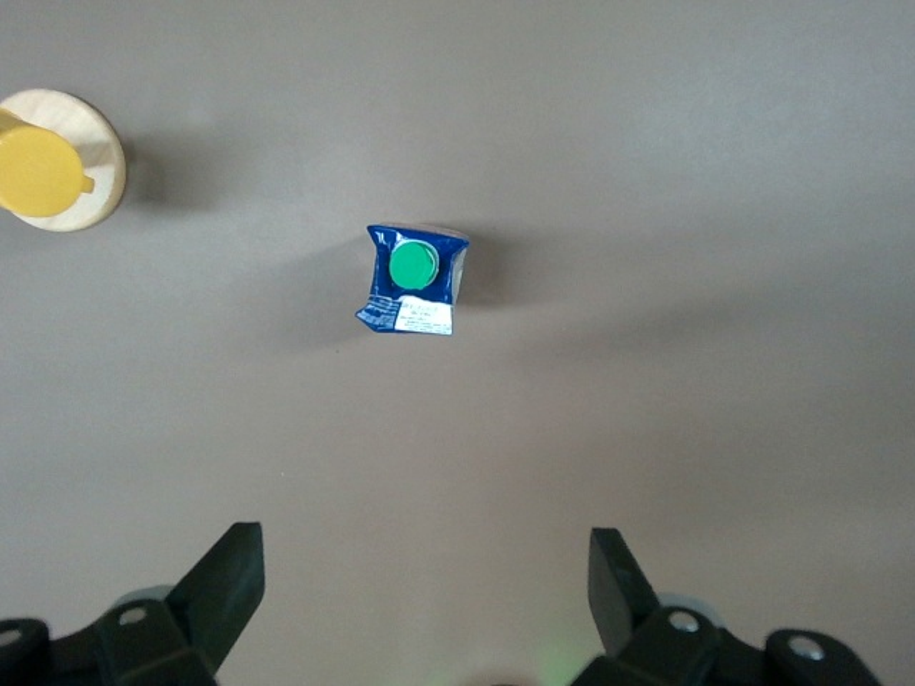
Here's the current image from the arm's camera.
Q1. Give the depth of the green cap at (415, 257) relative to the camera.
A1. 0.369 m

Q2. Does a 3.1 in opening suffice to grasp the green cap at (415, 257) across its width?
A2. Yes

